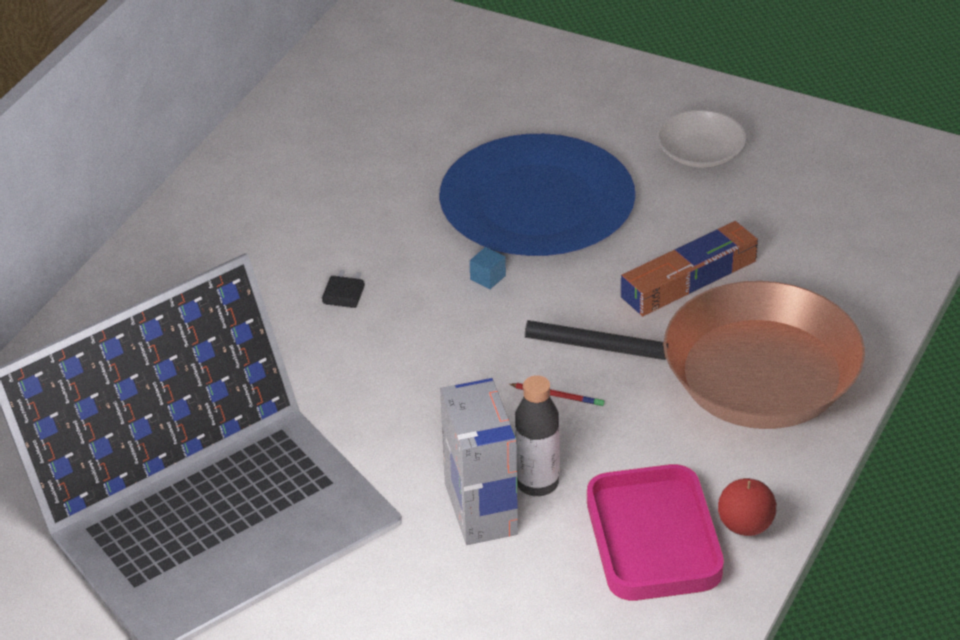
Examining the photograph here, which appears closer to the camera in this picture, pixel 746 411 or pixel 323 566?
pixel 323 566

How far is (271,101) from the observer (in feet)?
10.513

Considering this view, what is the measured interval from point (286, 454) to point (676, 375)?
0.468 m

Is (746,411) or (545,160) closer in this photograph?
(746,411)

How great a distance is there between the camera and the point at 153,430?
2.625 metres

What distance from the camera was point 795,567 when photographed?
8.310 feet

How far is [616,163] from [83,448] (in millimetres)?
865

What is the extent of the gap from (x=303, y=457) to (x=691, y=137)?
2.572ft

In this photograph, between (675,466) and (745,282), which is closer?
(675,466)

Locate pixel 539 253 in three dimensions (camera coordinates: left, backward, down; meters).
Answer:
(-0.076, -2.922, -0.085)

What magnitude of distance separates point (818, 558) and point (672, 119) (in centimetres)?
82.4

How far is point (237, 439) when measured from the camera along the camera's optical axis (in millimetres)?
2686

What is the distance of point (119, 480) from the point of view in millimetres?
2613

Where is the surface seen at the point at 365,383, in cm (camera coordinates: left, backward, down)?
(13.9, -277.1, 7.7)

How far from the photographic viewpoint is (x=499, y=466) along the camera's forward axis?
2.498 meters

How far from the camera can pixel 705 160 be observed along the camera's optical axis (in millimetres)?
3075

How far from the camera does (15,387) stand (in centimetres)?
252.6
